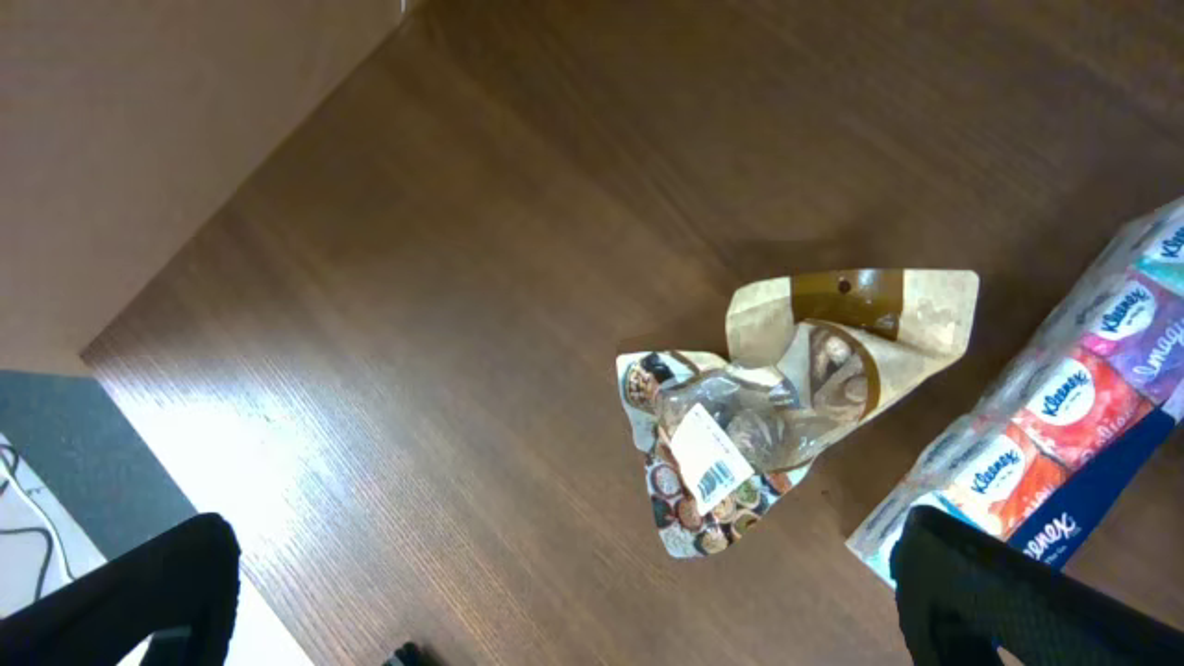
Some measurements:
The actual length of the snack bag is close to 205 mm.
To grasp the snack bag, the gripper must open about 108 mm.
The depth of the tissue pack is 309 mm.
The straight-line distance between the tissue pack at (x=1055, y=444) and the snack bag at (x=777, y=417) is 140 mm.
